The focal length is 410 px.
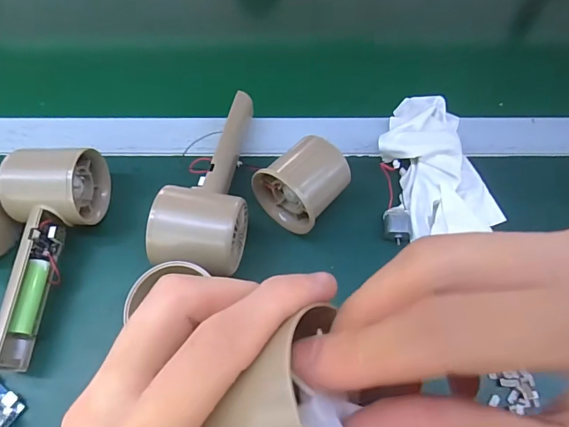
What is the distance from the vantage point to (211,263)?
0.27 m

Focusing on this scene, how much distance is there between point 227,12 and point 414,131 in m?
1.25

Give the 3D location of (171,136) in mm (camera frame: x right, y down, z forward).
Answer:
(-104, -71, 380)

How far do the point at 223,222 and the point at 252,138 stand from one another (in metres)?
0.12

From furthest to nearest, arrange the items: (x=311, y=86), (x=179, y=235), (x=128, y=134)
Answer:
(x=311, y=86), (x=128, y=134), (x=179, y=235)

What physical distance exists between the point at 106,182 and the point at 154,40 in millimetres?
1232

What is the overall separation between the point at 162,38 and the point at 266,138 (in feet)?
4.01

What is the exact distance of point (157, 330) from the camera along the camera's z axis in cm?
12.7

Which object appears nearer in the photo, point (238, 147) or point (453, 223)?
point (453, 223)

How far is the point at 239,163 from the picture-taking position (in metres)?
0.35

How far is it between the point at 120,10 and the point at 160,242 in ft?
4.32

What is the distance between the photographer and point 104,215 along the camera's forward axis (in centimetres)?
33.2

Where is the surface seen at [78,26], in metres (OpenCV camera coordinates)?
(-0.648, -0.590, 1.302)

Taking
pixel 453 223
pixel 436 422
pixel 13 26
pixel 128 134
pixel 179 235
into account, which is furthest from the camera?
pixel 13 26

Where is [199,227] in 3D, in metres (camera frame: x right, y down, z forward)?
(-0.055, 0.009, 0.268)

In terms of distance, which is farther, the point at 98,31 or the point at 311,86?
the point at 98,31

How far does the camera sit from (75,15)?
4.192 ft

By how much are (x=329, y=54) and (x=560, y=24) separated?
46.9 centimetres

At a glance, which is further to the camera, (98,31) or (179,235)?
(98,31)

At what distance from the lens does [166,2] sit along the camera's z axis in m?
1.34

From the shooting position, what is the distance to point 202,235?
0.881ft

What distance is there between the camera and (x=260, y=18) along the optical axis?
1.39 m

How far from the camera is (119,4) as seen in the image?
130.4 cm
